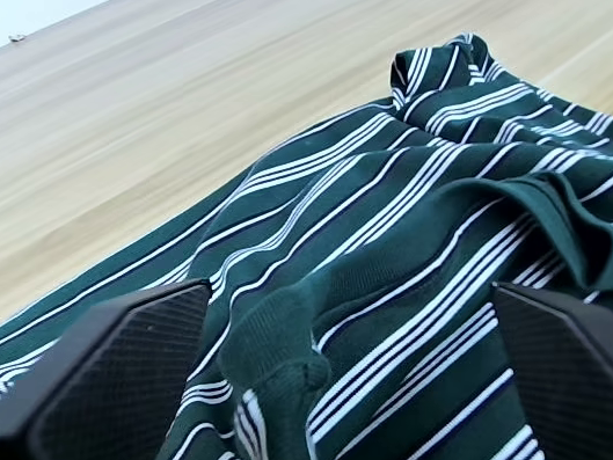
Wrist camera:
Compute the depth of pixel (504, 274) in camera coordinates.
Answer: Around 12.1 centimeters.
How far away does pixel (157, 42) sit from the point where this was shot?
Answer: Around 43.5 centimeters.
Depth estimate for pixel (598, 370), please.
Answer: Around 5.0 centimeters.
From where this photo was taken, how far away is pixel (588, 11)?
Answer: Around 27.7 centimeters.
Compute the depth of pixel (321, 274) in camera coordinates.
Answer: Around 10.7 centimeters.
How far is pixel (321, 274) from pixel (504, 274)?
Answer: Around 6.9 centimeters.
Distance, pixel (157, 42) to pixel (588, 11)?
Answer: Around 43.0 centimeters.
